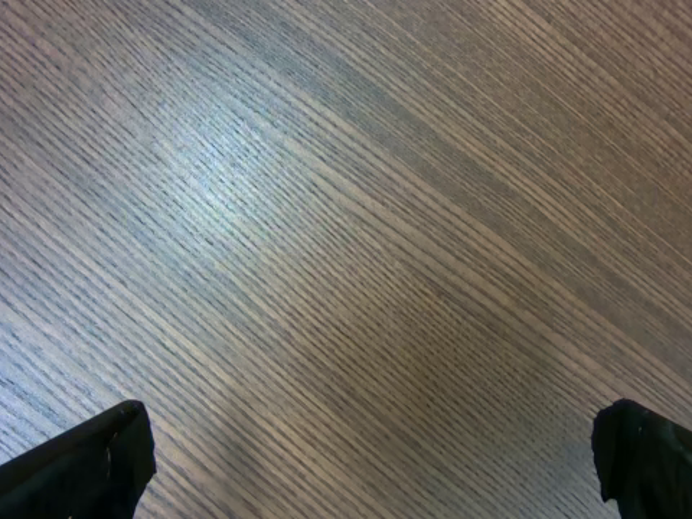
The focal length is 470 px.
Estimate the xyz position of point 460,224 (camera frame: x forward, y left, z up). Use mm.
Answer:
(155, -39, 12)

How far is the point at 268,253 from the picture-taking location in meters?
0.152

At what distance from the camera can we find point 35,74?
0.504ft

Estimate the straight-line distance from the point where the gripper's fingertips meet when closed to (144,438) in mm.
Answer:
47

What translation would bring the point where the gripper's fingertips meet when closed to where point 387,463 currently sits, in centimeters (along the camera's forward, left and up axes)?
(5.4, -0.7, -3.2)

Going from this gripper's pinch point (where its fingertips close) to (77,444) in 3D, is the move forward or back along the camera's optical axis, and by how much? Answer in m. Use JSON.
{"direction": "back", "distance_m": 0.018}

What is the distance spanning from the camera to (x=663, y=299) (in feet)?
0.512

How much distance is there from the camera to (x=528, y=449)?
0.495 feet

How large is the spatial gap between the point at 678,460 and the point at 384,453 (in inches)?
3.72

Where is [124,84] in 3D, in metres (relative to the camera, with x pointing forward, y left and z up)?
(0.154, 0.070, 0.056)

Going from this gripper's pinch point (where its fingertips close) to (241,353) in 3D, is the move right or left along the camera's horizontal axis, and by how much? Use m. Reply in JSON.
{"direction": "left", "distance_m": 0.039}

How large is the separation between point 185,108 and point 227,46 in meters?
0.025

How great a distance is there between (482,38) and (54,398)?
0.593 feet

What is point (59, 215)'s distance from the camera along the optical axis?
15.1 cm

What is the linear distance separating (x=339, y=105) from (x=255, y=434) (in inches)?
4.30

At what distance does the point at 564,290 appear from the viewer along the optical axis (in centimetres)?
15.5

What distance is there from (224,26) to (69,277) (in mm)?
94

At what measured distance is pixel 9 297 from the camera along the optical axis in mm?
149

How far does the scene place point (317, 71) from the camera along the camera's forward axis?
0.157m

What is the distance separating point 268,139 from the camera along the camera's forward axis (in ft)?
0.508

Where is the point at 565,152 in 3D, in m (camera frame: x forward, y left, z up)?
(0.158, -0.077, 0.038)
